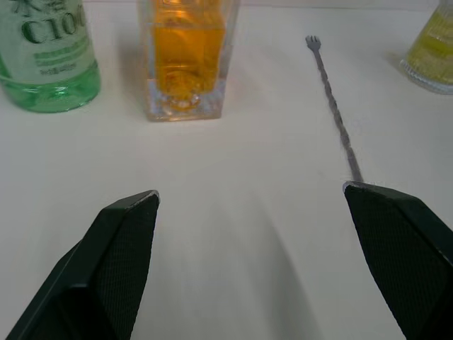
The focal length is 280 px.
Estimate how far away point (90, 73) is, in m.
0.19
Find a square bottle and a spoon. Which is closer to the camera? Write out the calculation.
Square bottle: pixel (185, 57), depth ≈ 16.9 cm
Spoon: pixel (333, 106), depth ≈ 23.7 cm
Compare the depths: 16.9 < 23.7
Closer: square bottle
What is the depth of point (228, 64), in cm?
18.6
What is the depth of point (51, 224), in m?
0.14
